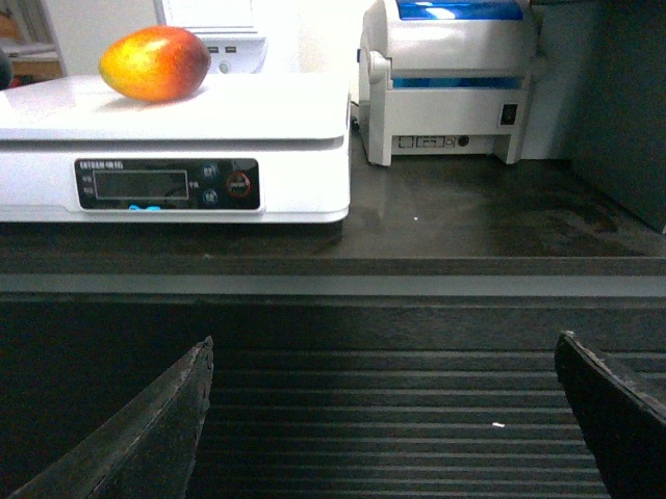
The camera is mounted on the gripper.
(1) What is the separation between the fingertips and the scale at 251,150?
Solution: around 227 mm
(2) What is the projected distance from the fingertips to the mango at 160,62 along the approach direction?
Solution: around 287 mm
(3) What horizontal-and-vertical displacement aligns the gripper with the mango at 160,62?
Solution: left 156 mm, up 39 mm
